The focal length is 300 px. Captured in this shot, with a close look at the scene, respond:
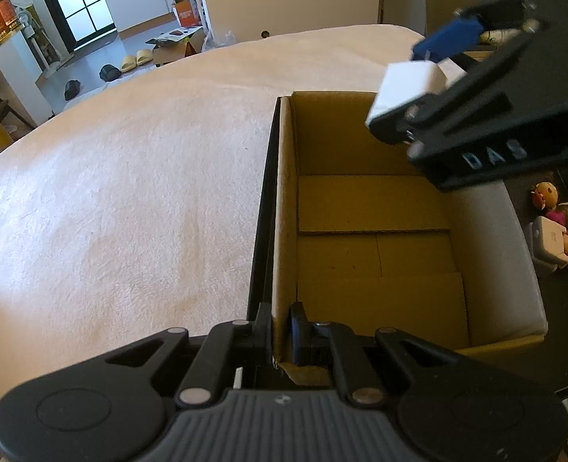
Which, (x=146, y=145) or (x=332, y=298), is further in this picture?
(x=146, y=145)

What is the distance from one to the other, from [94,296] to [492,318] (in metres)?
0.34

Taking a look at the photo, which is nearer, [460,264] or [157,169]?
[460,264]

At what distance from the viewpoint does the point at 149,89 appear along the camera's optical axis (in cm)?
43.8

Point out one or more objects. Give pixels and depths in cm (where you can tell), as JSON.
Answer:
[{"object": "black tray", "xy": [260, 227]}, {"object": "open cardboard box", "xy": [377, 251], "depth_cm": 22.7}, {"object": "pale bedspread", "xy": [119, 195], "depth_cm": 31.3}, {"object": "white cube", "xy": [547, 244]}, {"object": "adapter", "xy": [405, 87], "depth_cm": 10.6}]

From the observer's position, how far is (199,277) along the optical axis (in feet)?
0.81

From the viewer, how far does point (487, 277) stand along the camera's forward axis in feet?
0.56

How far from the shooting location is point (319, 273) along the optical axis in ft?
0.72

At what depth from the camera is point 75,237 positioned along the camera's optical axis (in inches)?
11.30

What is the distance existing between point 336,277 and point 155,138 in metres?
0.30

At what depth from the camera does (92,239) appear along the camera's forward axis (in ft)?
0.93

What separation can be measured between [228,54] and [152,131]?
0.22m

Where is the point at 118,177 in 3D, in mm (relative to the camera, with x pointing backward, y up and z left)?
(-331, 69, 210)

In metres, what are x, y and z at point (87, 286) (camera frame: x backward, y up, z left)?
(-0.249, -0.055, 0.200)

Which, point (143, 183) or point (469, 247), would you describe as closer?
point (469, 247)

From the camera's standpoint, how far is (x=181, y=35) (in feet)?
3.74

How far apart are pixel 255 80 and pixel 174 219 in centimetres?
25.8

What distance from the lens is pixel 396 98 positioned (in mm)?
106
